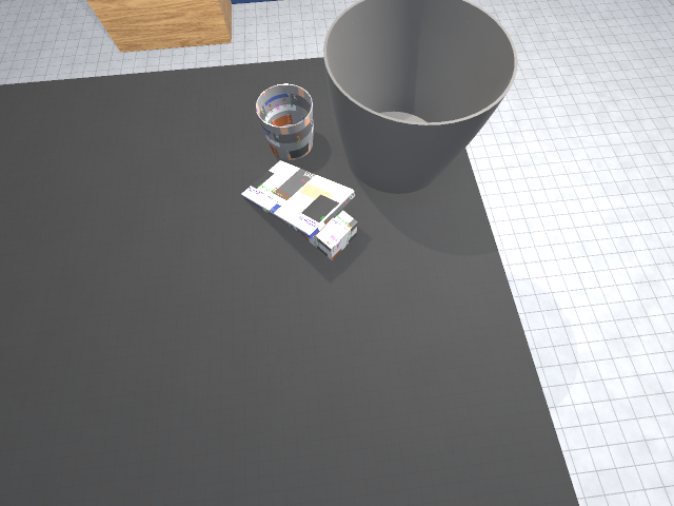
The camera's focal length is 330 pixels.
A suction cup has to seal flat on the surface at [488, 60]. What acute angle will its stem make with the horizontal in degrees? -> About 7 degrees.
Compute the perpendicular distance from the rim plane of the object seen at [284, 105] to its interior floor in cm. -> About 7.4 centimeters.
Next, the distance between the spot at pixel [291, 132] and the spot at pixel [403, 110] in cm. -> About 21.2 centimeters.
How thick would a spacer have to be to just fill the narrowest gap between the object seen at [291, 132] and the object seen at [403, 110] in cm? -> About 3.2 centimeters.
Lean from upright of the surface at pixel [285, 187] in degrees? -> About 64 degrees.
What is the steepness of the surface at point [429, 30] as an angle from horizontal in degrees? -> About 83 degrees.
